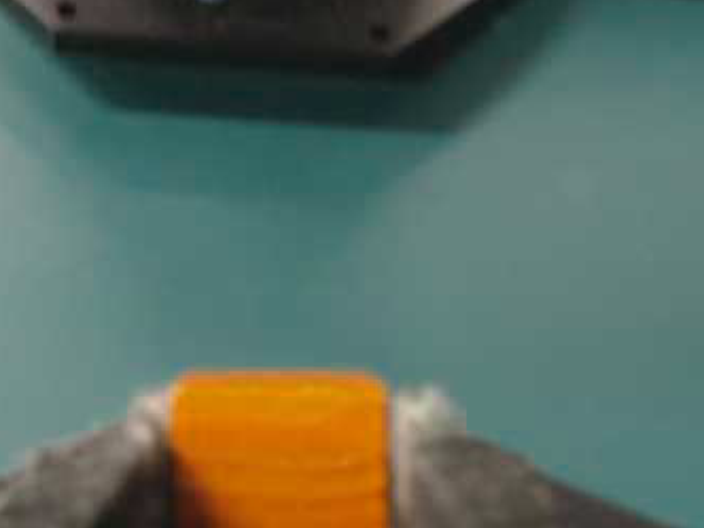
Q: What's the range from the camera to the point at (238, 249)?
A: 31.7 centimetres
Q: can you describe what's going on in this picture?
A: a gripper has a bright orange object between its two grey fingers, over a plain teal surface. at the top there's part of a grey, angular piece with small dark holes, and it casts a shadow. the view is pretty blurry.
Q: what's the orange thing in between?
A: the two grey gripper fingers
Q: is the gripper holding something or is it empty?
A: holding something
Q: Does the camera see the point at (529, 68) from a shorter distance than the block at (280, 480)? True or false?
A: false
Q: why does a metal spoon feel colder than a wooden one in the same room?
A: metal conducts heat away from your hand faster than wood does.
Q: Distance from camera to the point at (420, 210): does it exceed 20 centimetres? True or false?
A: true
